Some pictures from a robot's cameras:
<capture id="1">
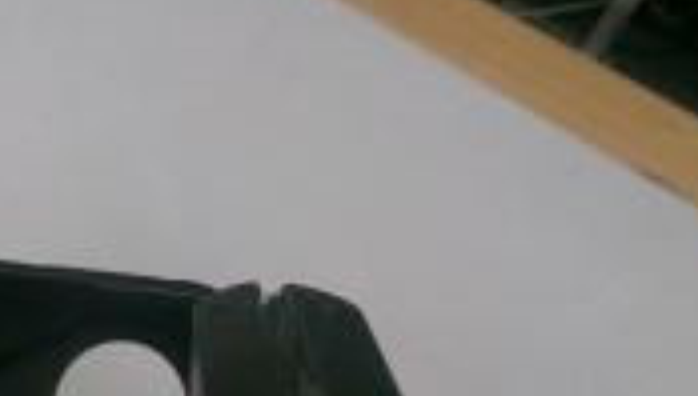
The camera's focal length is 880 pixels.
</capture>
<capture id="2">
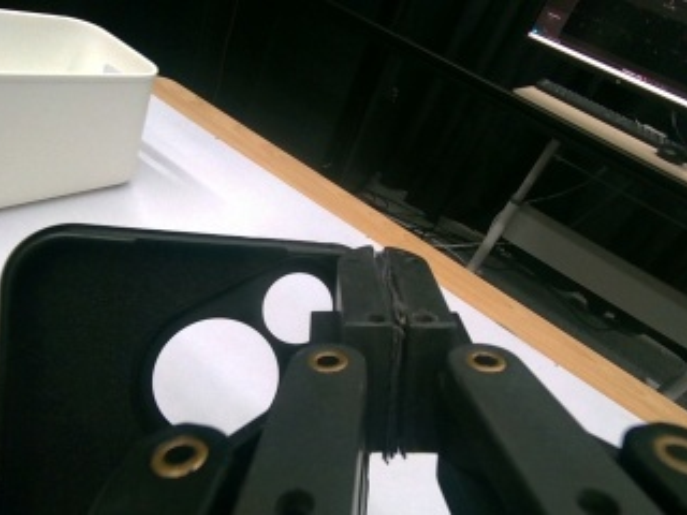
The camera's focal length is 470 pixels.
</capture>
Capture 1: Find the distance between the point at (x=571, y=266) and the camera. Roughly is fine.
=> 287 millimetres
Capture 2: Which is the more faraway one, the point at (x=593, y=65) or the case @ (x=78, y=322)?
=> The point at (x=593, y=65)
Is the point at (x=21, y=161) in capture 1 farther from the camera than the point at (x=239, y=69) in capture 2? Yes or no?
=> No
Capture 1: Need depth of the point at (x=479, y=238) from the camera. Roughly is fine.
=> 282 millimetres
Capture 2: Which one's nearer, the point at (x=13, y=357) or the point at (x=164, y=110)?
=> The point at (x=13, y=357)
